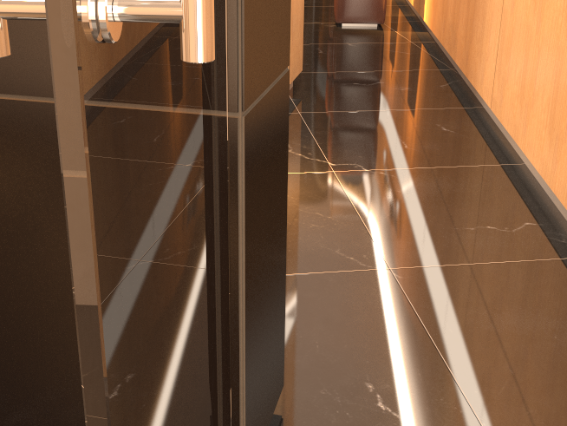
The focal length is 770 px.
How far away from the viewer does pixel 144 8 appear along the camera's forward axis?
1.74ft

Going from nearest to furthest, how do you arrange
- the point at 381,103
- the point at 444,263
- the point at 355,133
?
the point at 444,263 → the point at 355,133 → the point at 381,103

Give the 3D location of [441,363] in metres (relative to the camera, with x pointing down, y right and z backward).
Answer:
(0.45, 0.47, -2.31)

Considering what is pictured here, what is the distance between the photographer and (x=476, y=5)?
483 cm

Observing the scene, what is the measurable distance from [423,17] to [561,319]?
16.5ft

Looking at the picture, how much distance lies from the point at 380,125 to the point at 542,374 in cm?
239

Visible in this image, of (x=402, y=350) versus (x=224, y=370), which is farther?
(x=402, y=350)

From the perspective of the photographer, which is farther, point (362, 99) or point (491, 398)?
point (362, 99)

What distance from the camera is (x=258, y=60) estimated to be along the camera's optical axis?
1462 millimetres

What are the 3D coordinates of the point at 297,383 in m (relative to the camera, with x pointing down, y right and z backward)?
(0.48, 0.04, -2.21)

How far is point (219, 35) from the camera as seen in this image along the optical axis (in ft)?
4.04

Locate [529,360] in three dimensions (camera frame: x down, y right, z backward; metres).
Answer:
(0.44, 0.73, -2.33)

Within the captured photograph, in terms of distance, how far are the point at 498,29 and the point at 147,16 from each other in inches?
158

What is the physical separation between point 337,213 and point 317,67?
268 cm

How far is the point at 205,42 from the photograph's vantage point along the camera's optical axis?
54cm

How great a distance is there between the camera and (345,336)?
2.43m

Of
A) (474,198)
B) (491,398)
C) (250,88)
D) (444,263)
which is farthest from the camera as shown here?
(474,198)

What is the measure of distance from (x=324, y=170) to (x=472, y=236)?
91 cm

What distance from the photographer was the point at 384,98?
196 inches

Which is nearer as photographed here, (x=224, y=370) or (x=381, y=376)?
(x=224, y=370)

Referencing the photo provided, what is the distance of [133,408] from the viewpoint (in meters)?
0.68

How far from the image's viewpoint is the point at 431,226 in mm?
3190

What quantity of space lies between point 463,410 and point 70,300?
3.62 ft
